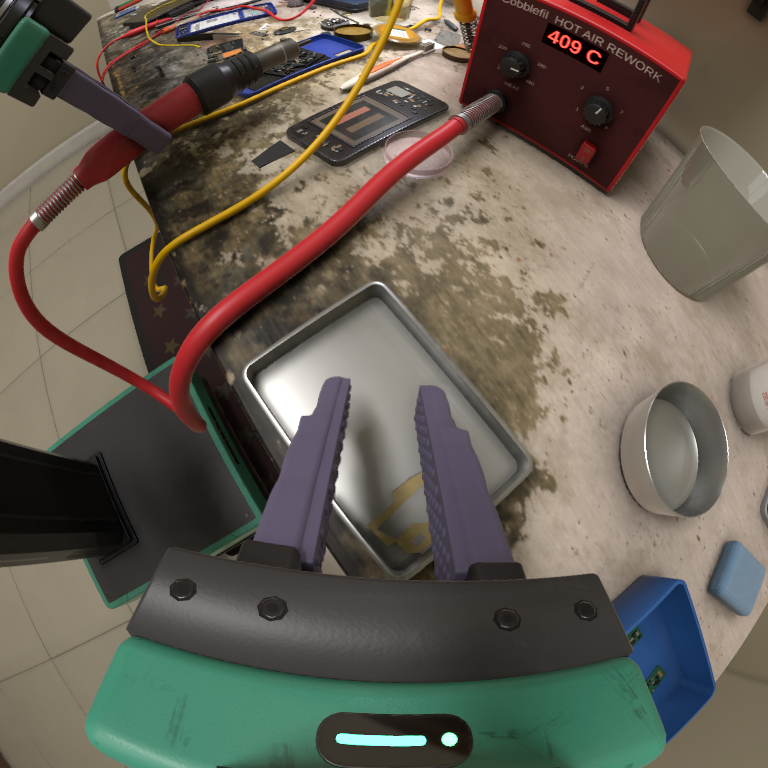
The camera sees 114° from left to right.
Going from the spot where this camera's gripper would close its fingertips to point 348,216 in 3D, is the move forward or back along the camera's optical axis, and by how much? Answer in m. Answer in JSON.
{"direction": "forward", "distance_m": 0.046}

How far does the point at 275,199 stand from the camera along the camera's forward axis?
9.38 inches

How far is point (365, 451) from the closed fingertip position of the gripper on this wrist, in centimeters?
3.6

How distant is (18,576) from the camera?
723 millimetres

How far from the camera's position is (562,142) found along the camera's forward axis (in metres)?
0.254

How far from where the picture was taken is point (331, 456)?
0.109m

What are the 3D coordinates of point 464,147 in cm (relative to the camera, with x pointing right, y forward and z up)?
(6.6, 26.9, 19.3)

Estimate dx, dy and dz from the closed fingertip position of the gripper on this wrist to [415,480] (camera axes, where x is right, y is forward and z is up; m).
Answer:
(0.016, 0.017, -0.041)

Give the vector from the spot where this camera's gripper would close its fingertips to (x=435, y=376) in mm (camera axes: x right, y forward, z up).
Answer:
(28, 36, 10)

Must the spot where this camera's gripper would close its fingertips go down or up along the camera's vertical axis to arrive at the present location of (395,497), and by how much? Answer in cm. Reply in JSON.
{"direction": "down", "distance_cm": 4.9}

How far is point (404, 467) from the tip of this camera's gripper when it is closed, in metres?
0.042

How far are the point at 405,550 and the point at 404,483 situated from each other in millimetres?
33

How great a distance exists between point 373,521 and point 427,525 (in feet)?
0.087

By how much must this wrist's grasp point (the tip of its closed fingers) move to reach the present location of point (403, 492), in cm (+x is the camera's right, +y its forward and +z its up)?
(1.0, 1.5, -4.7)

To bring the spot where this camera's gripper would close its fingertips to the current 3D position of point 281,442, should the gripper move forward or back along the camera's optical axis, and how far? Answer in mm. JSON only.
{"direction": "forward", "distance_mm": 22}

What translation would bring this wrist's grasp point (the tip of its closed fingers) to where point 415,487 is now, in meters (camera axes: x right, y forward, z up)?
(0.016, 0.016, -0.045)

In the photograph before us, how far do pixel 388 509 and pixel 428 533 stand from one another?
23mm

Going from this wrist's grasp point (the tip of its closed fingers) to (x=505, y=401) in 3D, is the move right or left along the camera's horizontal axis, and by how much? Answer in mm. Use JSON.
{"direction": "right", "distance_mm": 67}

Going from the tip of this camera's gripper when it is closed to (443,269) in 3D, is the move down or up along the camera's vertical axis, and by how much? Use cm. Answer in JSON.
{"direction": "up", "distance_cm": 7.7}

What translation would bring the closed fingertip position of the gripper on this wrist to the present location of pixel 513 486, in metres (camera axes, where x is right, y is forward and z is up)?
(0.063, 0.007, -0.043)
